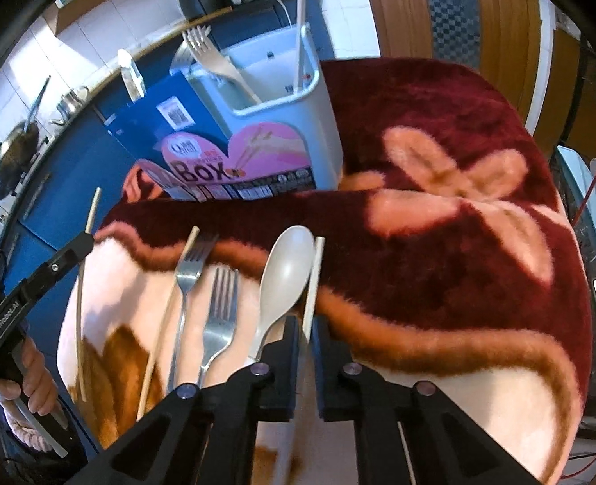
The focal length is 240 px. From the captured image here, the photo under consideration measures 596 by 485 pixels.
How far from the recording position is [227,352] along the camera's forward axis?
0.426 feet

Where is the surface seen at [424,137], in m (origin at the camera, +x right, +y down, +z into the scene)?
(0.108, -0.093, 0.173)

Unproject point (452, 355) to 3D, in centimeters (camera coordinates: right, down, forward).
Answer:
(7.8, 5.5, 9.2)

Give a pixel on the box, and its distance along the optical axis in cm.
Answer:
[325, 119], 14.7 cm

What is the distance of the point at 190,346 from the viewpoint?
0.457 ft

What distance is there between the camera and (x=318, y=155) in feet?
0.507

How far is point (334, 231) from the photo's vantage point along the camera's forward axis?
5.91 inches

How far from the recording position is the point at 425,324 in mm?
106

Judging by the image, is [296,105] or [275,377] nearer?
[275,377]

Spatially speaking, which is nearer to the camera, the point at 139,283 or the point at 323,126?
the point at 323,126

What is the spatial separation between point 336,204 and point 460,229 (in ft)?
0.277

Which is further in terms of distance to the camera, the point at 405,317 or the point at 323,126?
the point at 323,126

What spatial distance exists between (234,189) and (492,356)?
20.7 cm

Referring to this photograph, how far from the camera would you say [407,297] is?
0.379 feet

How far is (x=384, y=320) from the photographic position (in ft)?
0.373

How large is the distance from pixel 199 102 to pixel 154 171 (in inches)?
4.03

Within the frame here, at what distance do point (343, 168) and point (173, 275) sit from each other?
0.170 meters

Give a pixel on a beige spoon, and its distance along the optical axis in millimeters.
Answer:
[286, 272], 134 millimeters

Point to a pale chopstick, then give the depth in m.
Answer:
(314, 275), 0.130 m

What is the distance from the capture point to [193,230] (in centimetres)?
18.5
